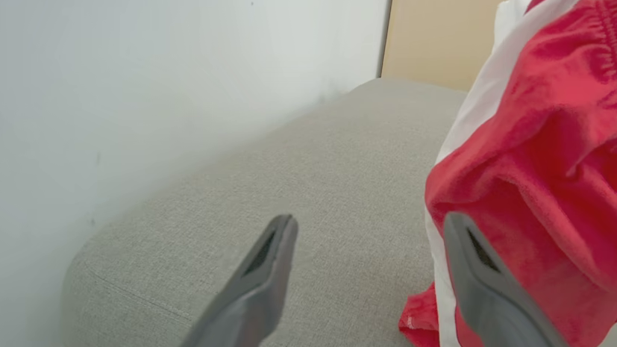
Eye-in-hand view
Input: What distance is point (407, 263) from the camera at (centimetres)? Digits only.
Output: 39.4
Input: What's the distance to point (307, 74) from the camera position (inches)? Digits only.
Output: 41.3
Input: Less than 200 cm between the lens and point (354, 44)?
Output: yes
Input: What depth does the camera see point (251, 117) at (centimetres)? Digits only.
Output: 89.4
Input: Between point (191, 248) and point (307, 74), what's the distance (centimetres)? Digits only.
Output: 73.0
